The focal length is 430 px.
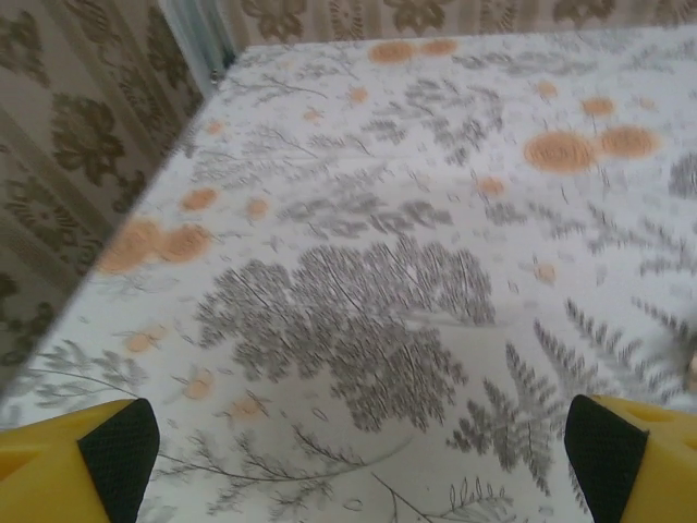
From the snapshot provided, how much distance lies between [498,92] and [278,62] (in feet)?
0.659

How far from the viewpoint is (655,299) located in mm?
197

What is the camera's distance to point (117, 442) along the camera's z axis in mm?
79

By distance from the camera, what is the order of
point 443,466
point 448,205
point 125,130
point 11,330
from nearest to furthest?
point 443,466 → point 448,205 → point 11,330 → point 125,130

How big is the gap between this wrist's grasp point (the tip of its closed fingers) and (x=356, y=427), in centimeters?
9.7

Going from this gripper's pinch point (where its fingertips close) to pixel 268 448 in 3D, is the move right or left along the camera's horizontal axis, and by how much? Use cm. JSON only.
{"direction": "left", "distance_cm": 3.8}

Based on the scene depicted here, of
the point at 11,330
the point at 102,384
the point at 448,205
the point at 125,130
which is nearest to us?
the point at 102,384

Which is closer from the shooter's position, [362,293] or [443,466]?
[443,466]

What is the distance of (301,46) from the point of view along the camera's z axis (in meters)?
0.400

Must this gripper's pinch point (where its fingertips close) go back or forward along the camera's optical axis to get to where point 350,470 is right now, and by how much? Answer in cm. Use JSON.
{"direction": "forward", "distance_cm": 8.0}

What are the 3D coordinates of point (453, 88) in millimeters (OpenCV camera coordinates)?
(77, -132, 322)

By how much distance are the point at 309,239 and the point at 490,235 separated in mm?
103

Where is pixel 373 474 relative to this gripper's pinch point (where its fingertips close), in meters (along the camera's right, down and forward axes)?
(0.007, 0.052, 0.077)

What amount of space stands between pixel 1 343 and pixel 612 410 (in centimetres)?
34.2

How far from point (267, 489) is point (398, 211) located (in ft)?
0.527

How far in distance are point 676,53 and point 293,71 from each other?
0.296m

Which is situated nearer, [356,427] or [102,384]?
[356,427]

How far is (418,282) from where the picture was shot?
0.222m

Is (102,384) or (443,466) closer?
(443,466)

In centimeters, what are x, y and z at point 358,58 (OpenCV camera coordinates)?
(0.6, -17.9, 37.1)

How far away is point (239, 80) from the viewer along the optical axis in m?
0.381

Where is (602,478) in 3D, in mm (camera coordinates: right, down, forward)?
(48, 41, 80)

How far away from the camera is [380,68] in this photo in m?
0.356

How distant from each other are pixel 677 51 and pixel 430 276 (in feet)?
0.875

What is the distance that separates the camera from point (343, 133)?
0.309m

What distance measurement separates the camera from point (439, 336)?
0.203 metres

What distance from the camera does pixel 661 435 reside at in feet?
0.228
